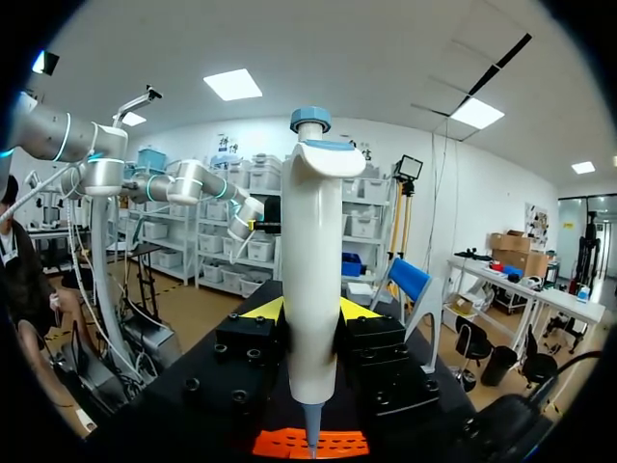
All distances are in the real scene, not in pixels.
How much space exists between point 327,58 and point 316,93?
0.68 meters

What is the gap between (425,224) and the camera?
2.57m

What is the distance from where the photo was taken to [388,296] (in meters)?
0.86

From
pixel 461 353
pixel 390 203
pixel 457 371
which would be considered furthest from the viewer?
pixel 390 203

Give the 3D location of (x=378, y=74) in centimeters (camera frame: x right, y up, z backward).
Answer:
(67.3, 154.2, -158.3)

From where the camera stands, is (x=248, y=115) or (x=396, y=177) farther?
(x=248, y=115)

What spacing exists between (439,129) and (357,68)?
1680 millimetres

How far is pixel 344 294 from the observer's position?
0.99 metres

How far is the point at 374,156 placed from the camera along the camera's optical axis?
8.643 ft

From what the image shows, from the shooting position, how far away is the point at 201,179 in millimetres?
734

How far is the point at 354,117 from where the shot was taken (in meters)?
2.60

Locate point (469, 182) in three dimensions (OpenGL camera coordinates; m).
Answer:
(2.517, 0.682, -2.485)

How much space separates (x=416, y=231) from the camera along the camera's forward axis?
258.8 cm

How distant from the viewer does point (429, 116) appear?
2.12 metres

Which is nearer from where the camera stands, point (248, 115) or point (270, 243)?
point (270, 243)

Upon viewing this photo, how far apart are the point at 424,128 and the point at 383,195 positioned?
4.900 feet

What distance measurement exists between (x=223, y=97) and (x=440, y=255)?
377.8 cm
